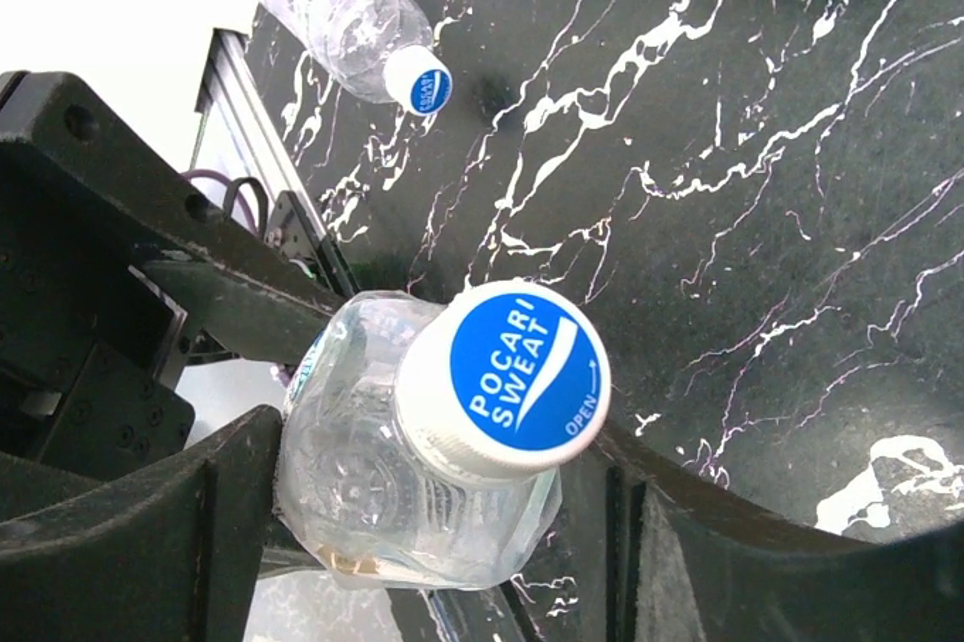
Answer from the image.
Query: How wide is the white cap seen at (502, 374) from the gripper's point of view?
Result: 3.6 cm
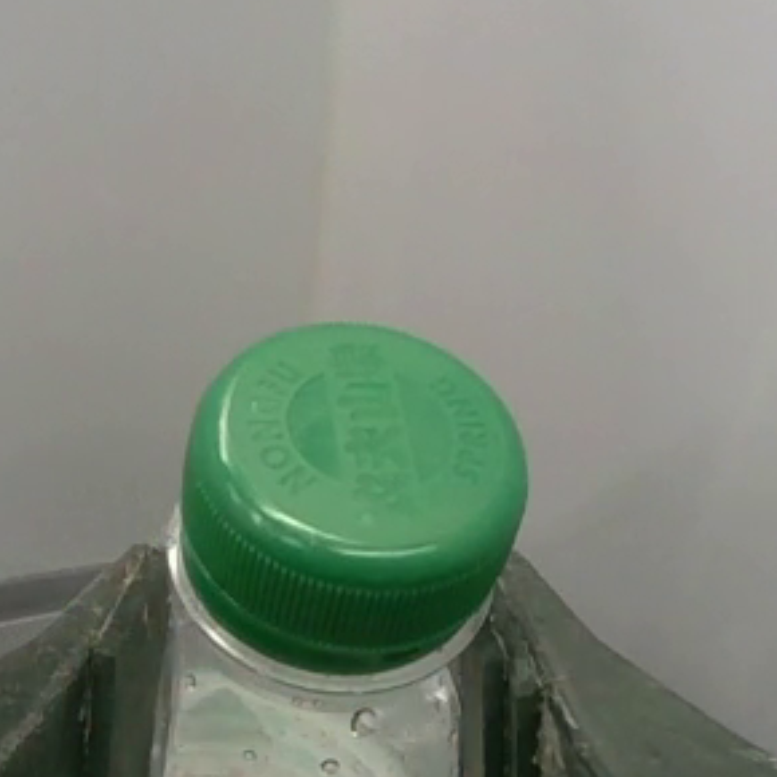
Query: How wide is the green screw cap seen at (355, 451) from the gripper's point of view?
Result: 3.0 cm
